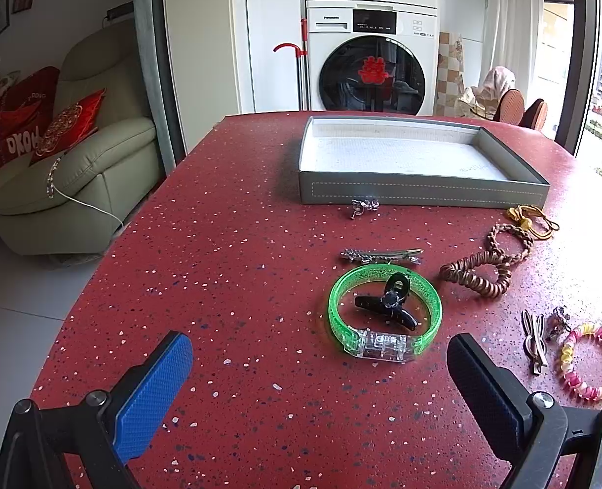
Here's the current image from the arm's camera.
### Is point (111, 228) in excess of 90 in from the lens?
no

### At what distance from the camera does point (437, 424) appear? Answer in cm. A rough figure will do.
13 cm, roughly.

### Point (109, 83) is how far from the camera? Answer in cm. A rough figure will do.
113 cm.

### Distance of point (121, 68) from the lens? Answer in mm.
1108 mm.

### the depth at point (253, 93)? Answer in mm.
It's 1310 mm away.

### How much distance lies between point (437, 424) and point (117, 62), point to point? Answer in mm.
approx 1701 mm

